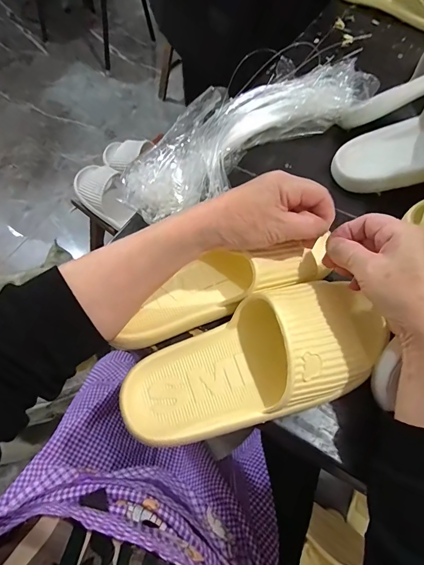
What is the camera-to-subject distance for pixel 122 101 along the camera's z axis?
1972 millimetres

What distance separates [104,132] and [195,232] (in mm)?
1954

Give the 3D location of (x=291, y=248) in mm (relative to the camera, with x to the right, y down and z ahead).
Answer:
(77, -33, 344)

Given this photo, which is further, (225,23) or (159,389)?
(225,23)

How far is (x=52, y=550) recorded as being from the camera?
0.721 feet

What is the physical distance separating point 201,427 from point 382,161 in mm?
376

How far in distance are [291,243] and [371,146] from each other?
0.715 ft

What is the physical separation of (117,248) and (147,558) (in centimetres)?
21.3

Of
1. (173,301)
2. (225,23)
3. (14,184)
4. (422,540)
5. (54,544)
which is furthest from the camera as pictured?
(14,184)

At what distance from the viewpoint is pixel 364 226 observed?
30.6 centimetres

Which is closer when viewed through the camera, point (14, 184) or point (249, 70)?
point (249, 70)

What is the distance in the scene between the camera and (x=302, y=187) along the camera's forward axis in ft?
0.969

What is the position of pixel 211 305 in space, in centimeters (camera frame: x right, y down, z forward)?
(-0.1, 2.3, 35.4)

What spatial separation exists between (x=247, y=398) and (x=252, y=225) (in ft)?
0.498

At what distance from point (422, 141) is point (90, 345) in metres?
0.462

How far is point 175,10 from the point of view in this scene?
0.732 metres

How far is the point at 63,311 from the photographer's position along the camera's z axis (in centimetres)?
26.9

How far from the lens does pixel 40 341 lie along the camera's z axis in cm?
26.2

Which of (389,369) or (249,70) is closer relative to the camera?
(389,369)

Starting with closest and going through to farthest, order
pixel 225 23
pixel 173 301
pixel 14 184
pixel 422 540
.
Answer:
pixel 422 540 → pixel 173 301 → pixel 225 23 → pixel 14 184

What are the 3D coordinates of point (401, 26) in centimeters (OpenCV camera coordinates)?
(38.0, -51.3, 71.3)

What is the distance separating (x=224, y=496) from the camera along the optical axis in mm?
552

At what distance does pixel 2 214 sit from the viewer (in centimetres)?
163.3
